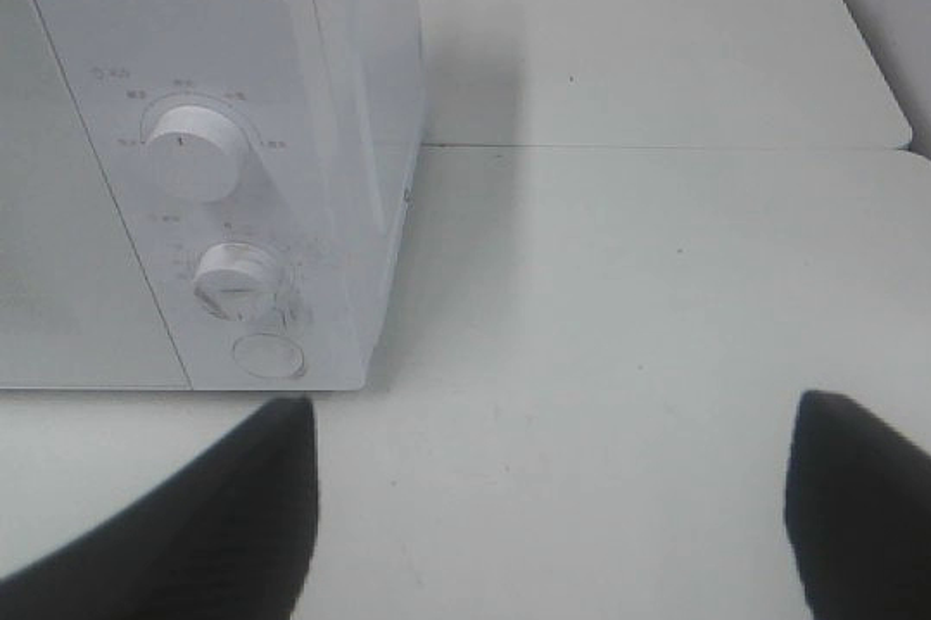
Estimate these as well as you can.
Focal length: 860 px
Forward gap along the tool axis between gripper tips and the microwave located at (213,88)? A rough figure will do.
24 centimetres

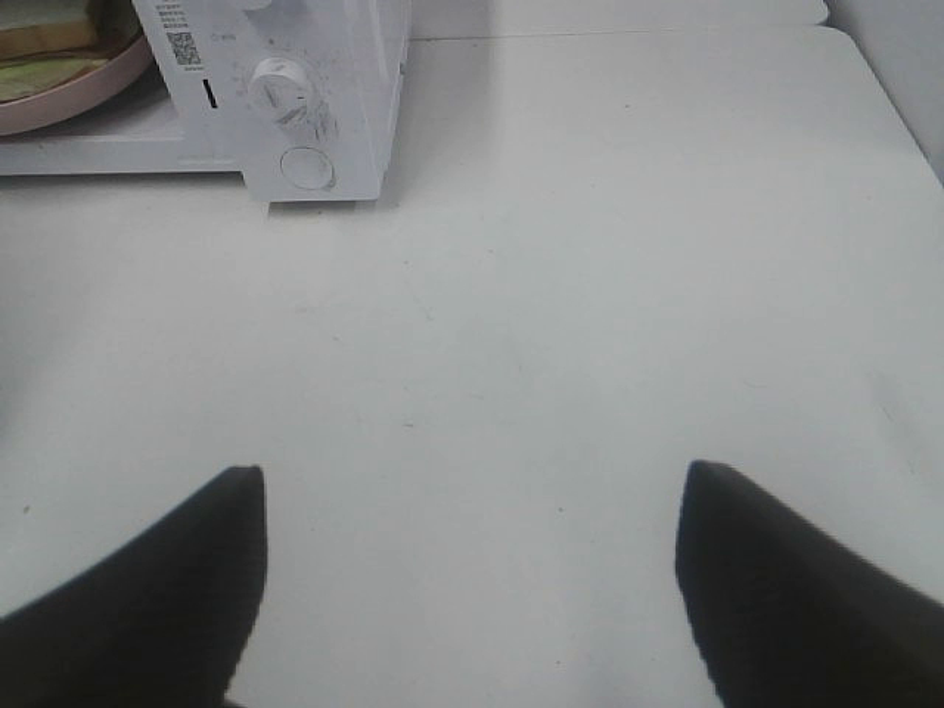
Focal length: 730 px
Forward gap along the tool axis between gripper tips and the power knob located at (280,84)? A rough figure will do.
36 centimetres

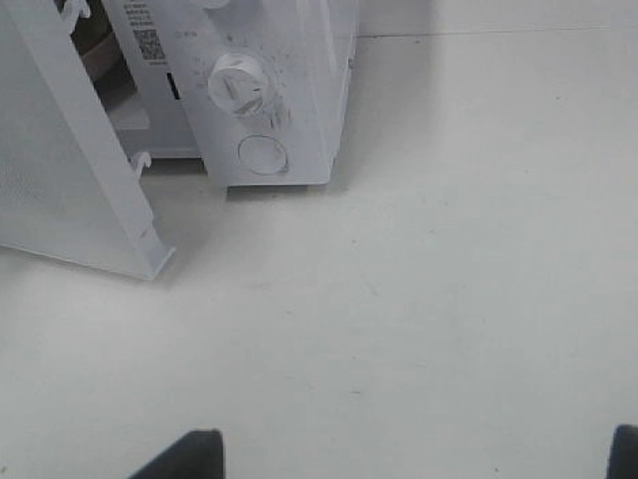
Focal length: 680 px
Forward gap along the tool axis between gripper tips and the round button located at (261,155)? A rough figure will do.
40 centimetres

